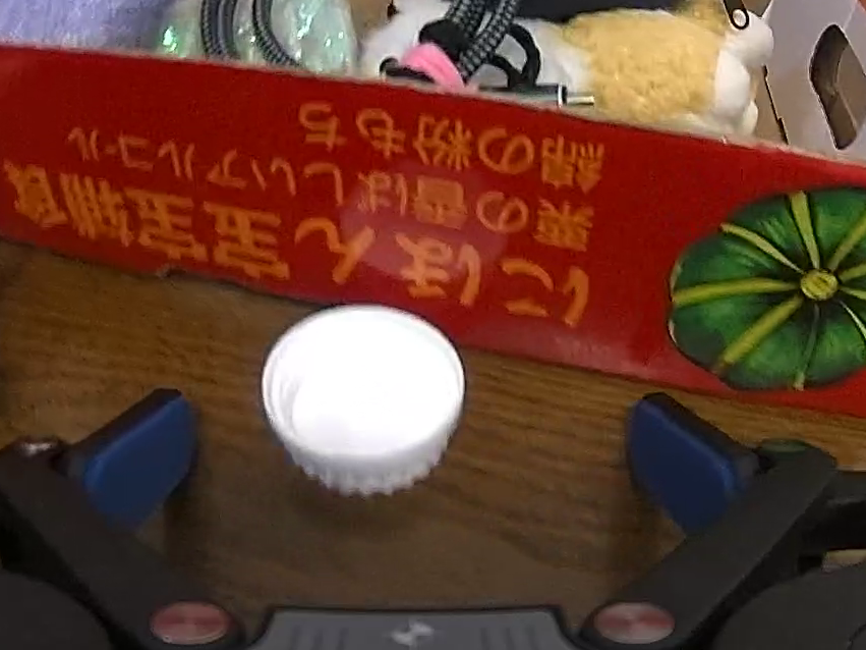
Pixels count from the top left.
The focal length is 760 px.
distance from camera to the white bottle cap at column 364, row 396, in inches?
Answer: The camera is 5.9 in from the white bottle cap at column 364, row 396.
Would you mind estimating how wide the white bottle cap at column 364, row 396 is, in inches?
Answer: Probably around 1.6 in.
